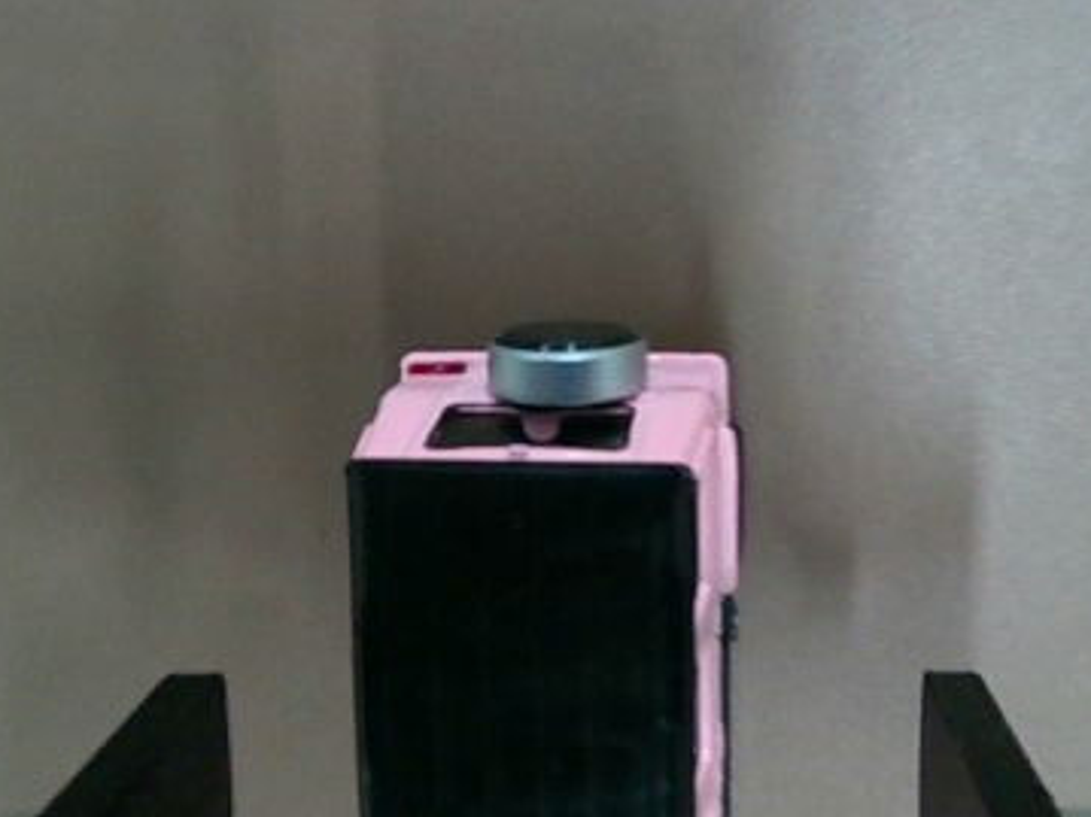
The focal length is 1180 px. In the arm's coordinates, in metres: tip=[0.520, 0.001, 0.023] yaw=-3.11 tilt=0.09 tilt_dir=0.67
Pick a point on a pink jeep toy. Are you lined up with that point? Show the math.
Pink jeep toy: pixel (554, 693)
Spot straight below the gripper: (576, 695)
Error right in the image: about 0.000 m
Error up in the image: about 0.013 m
Image right, in the arm's axes = (cos(yaw), sin(yaw)) = (cos(-3.11), sin(-3.11)) = (-1.000, -0.032)
Image up, in the arm's axes = (-sin(yaw), cos(yaw)) = (0.032, -1.000)
Move = error right * image right + error up * image up = 0.000 * (-1.000, -0.032) + 0.013 * (0.032, -1.000) = (0.000, -0.013) m
Goal = tip + move = (0.520, 0.001) + (0.000, -0.013) = (0.520, -0.012) m
Distance to move = sqrt(0.000^2 + (-0.013)^2) = 0.013 m
Lined up (within 0.02 m)? 0.013 < 0.02, so yes
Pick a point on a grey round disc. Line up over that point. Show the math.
Grey round disc: pixel (572, 365)
Spot straight below the gripper: (576, 695)
Error right in the image: about 0.002 m
Error up in the image: about 0.049 m
Image right, in the arm's axes = (cos(yaw), sin(yaw)) = (cos(-3.11), sin(-3.11)) = (-1.000, -0.032)
Image up, in the arm's axes = (-sin(yaw), cos(yaw)) = (0.032, -1.000)
Move = error right * image right + error up * image up = 0.002 * (-1.000, -0.032) + 0.049 * (0.032, -1.000) = (0.000, -0.049) m
Goal = tip + move = (0.520, 0.001) + (0.000, -0.049) = (0.520, -0.048) m
Distance to move = sqrt(0.000^2 + (-0.049)^2) = 0.049 m
Lined up before the move (within 0.02 m)? 0.049 >= 0.02, so no
